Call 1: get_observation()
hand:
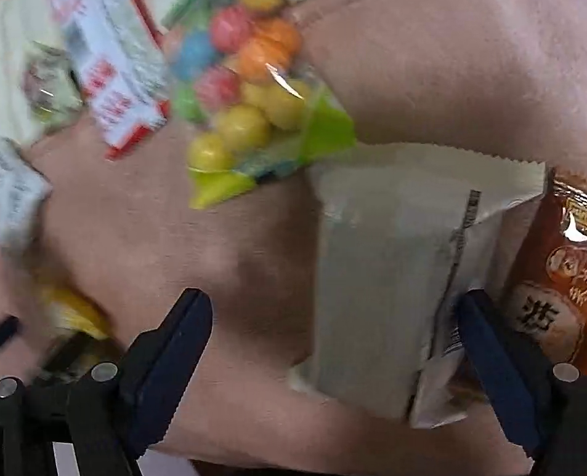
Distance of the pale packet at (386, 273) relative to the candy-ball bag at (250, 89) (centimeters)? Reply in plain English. distance from the candy-ball bag at (250, 89) to the pale packet at (386, 273) is roughly 8.0 cm
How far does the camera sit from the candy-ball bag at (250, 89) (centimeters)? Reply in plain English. The photo places the candy-ball bag at (250, 89) at a depth of 13.0 cm.
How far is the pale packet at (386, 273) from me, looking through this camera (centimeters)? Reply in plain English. The camera sees the pale packet at (386, 273) at a depth of 10.5 cm.
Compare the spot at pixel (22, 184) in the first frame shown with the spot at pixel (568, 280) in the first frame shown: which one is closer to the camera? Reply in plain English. Between the spot at pixel (22, 184) in the first frame shown and the spot at pixel (568, 280) in the first frame shown, the one that comes first in depth is the spot at pixel (568, 280) in the first frame shown.
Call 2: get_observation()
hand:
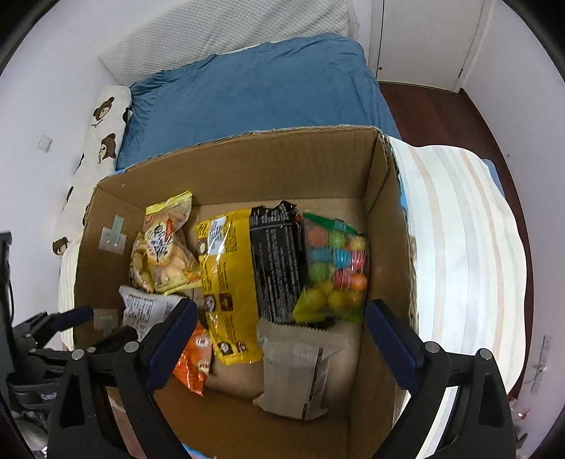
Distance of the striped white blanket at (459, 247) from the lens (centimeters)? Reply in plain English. Measured from the camera, the striped white blanket at (459, 247) is 16.9 cm away.
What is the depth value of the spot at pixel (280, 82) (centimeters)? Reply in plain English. The camera is separated from the spot at pixel (280, 82) by 75.9 cm.
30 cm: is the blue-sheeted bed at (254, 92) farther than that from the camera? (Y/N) Y
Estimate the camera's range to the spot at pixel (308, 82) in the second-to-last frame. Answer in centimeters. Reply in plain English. The photo places the spot at pixel (308, 82) in the second-to-last frame at a depth of 12.8 cm.
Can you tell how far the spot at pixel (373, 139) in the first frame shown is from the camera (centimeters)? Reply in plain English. The camera sees the spot at pixel (373, 139) in the first frame shown at a depth of 13.8 cm.
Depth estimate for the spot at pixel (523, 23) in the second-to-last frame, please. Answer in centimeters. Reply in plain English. In camera coordinates, the spot at pixel (523, 23) in the second-to-last frame has a depth of 9.8 cm.
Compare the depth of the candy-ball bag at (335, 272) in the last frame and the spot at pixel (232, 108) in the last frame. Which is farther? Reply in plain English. Of the candy-ball bag at (335, 272) in the last frame and the spot at pixel (232, 108) in the last frame, the one with the larger depth is the spot at pixel (232, 108) in the last frame.
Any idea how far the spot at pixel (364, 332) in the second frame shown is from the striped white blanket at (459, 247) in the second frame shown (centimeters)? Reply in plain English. The spot at pixel (364, 332) in the second frame shown and the striped white blanket at (459, 247) in the second frame shown sit about 13.3 cm from each other.
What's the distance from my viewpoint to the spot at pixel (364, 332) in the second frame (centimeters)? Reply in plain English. The camera sees the spot at pixel (364, 332) in the second frame at a depth of 18.7 cm.
